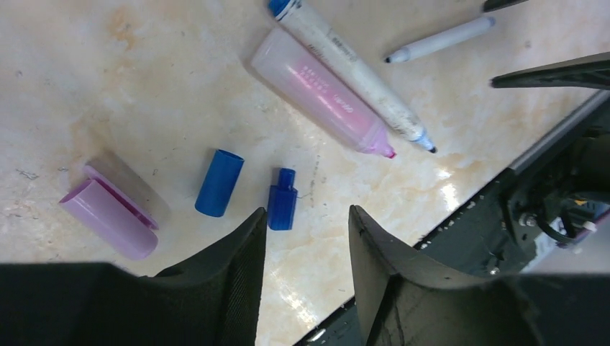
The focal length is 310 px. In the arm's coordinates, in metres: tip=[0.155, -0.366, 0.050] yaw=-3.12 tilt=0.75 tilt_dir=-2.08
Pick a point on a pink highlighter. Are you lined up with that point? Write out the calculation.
Pink highlighter: at (288, 68)
Where the gripper would land if it went straight down: (290, 198)
Gap right in the picture ≈ -0.004 m
Gap up in the picture ≈ 0.067 m
Picture right, in the arm's axes = (cos(yaw), sin(yaw)) = (cos(-3.12), sin(-3.12)) = (-1.000, -0.022)
Picture up, in the arm's axes = (-sin(yaw), cos(yaw)) = (0.022, -1.000)
Move = gap right × picture right + gap up × picture up = -0.004 × (-1.000, -0.022) + 0.067 × (0.022, -1.000) = (0.005, -0.067) m
Target = tip + move = (0.155, -0.366) + (0.005, -0.067) = (0.160, -0.433) m
Length of the move = √(0.005² + (-0.067)²) = 0.067 m
Lined up (within 0.02 m)? 0.067 ≥ 0.02, so no
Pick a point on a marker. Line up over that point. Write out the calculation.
Marker: at (475, 28)
Where the gripper would land if it went straight down: (290, 198)
Gap right in the picture ≈ 0.126 m
Gap up in the picture ≈ 0.097 m
Picture right, in the arm's axes = (cos(yaw), sin(yaw)) = (cos(-3.12), sin(-3.12)) = (-1.000, -0.022)
Picture up, in the arm's axes = (-sin(yaw), cos(yaw)) = (0.022, -1.000)
Move = gap right × picture right + gap up × picture up = 0.126 × (-1.000, -0.022) + 0.097 × (0.022, -1.000) = (-0.124, -0.100) m
Target = tip + move = (0.155, -0.366) + (-0.124, -0.100) = (0.031, -0.466) m
Length of the move = √((-0.124)² + (-0.100)²) = 0.159 m
Lined up already (within 0.02 m)? 0.159 ≥ 0.02, so no
